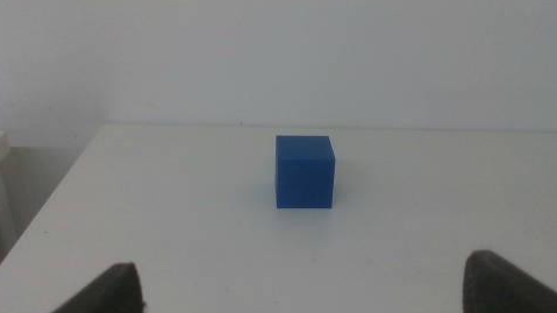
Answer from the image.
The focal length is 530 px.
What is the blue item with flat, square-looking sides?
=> It is a blue cube.
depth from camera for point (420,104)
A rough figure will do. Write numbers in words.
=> Six hundred thirty-eight millimetres
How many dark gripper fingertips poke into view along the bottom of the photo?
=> There are two dark gripper fingertips.
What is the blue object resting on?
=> The blue object is resting on a white tabletop.
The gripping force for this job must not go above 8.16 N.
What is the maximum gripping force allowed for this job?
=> 8.16 N
